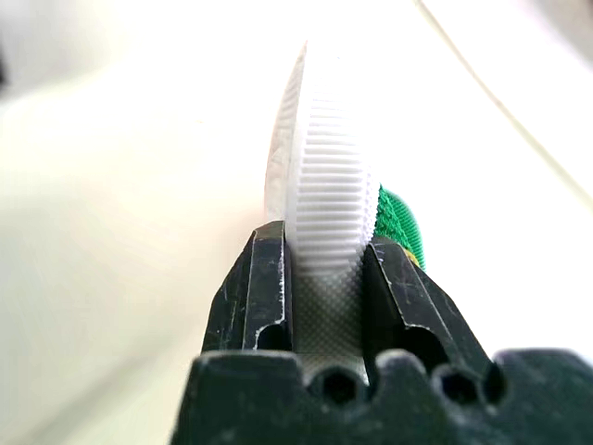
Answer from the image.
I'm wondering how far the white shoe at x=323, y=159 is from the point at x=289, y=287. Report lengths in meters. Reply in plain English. A straight line from the point at x=289, y=287 to the white shoe at x=323, y=159 would be 0.028 meters long.
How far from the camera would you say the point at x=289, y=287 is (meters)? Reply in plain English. Looking through the camera, the point at x=289, y=287 is about 0.066 meters away.
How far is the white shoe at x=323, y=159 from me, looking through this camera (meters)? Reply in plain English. Seen from the camera, the white shoe at x=323, y=159 lies at a depth of 0.077 meters.
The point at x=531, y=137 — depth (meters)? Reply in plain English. The estimated depth of the point at x=531, y=137 from the camera is 0.208 meters.
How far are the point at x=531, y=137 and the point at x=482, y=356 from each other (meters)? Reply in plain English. A string stretched from the point at x=531, y=137 to the point at x=482, y=356 would measure 0.194 meters.
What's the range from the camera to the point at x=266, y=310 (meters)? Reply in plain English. The camera's distance to the point at x=266, y=310 comes out to 0.062 meters.
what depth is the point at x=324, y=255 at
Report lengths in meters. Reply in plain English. The estimated depth of the point at x=324, y=255 from the camera is 0.076 meters.
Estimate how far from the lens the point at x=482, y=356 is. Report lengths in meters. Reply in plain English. The estimated depth of the point at x=482, y=356 from the camera is 0.060 meters.
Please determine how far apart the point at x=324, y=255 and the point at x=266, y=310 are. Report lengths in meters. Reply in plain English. As the crow flies, the point at x=324, y=255 to the point at x=266, y=310 is 0.020 meters.
